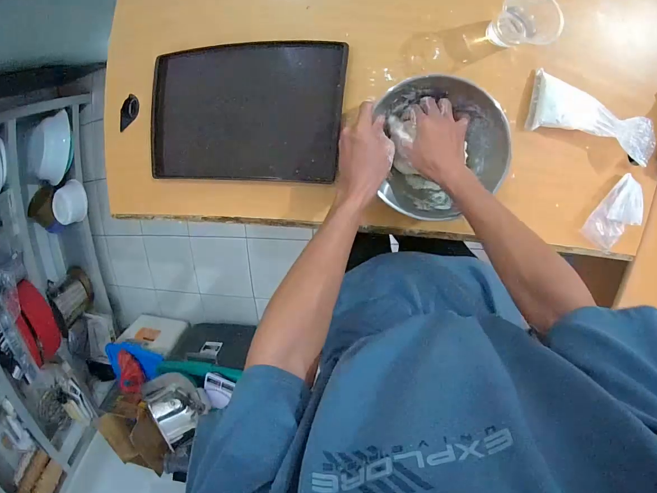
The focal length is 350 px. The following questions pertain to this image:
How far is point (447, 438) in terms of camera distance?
8.24 inches

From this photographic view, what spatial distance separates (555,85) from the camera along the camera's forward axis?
0.43 meters

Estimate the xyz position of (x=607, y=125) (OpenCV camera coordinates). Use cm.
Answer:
(45.1, -22.1, 41.2)

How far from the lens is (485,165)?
0.49m

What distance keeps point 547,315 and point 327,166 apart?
0.40 meters

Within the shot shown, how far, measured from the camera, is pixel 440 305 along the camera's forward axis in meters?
0.44

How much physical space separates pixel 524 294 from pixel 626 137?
386 millimetres

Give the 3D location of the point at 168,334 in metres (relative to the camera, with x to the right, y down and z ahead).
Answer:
(-0.794, 0.395, 1.503)

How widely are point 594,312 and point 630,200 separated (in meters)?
0.43

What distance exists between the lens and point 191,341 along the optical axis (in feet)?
4.83

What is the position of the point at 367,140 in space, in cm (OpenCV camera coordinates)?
(4.8, -14.4, 45.2)

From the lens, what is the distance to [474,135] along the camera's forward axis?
0.51 meters

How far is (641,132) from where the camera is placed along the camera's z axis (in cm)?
39.6

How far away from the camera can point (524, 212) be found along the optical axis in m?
0.55

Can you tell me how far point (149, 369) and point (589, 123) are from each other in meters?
1.66

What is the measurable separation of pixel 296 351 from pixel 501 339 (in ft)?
0.68

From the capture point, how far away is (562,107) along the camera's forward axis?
438 millimetres
